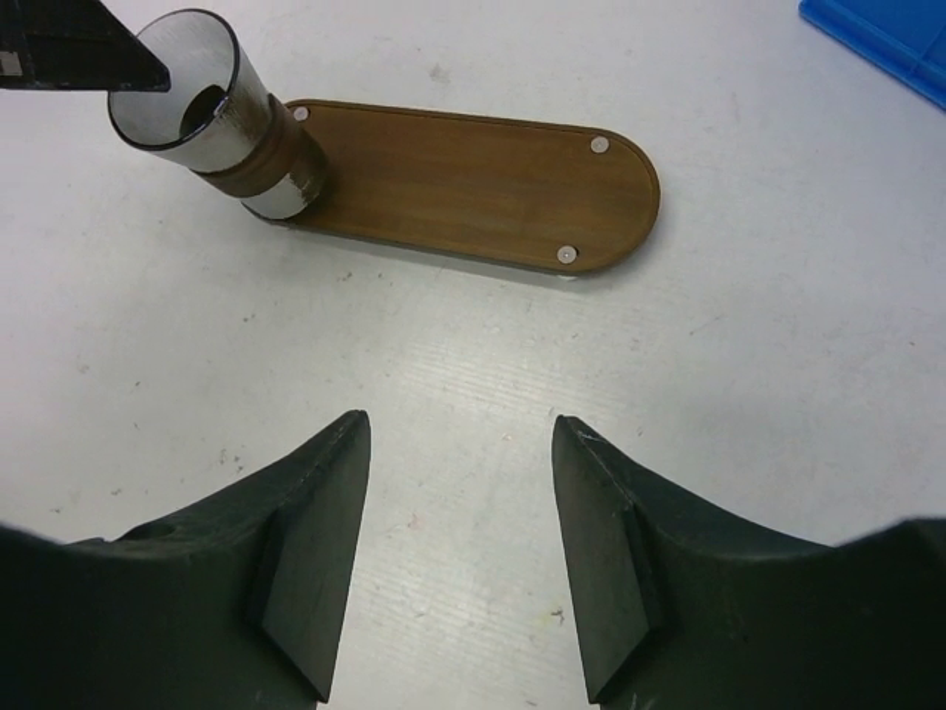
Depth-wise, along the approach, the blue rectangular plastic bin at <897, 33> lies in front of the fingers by 11.3 inches.
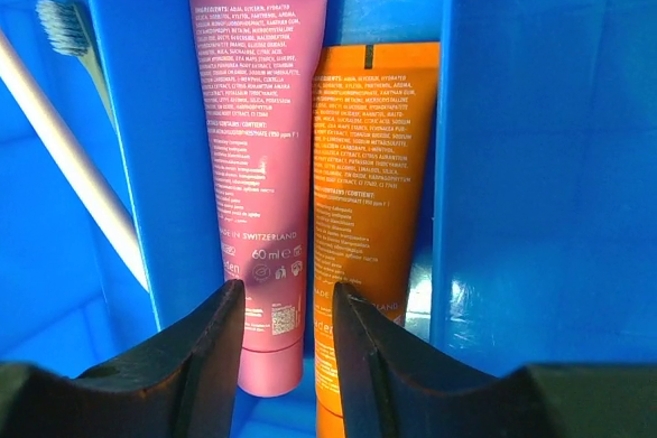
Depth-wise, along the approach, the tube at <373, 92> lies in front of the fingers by 1.5 inches.
